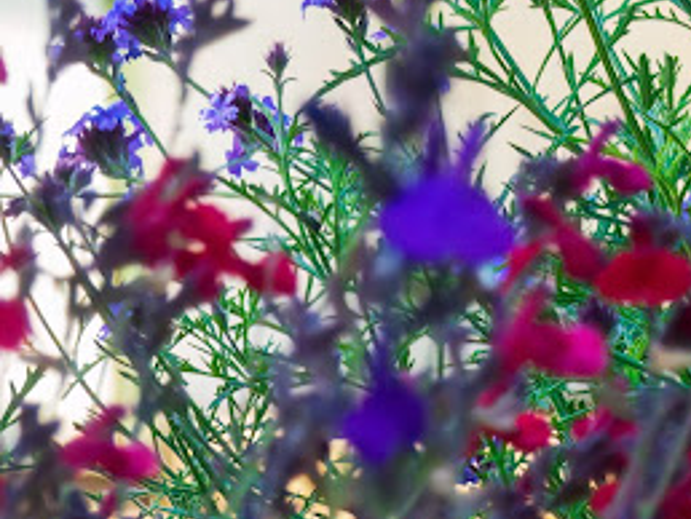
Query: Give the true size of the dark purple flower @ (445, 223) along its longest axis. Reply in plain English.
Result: About 32 mm.
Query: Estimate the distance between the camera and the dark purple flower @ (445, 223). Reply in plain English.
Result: Around 1007 mm.
